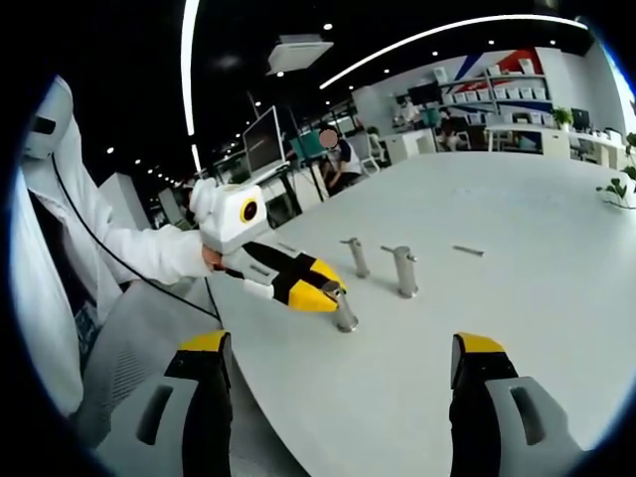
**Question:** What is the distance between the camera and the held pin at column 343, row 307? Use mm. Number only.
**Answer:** 217

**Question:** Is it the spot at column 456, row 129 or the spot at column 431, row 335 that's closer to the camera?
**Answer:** spot at column 431, row 335

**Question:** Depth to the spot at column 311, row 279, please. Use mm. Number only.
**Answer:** 230

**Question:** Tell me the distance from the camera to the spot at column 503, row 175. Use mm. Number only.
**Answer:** 458

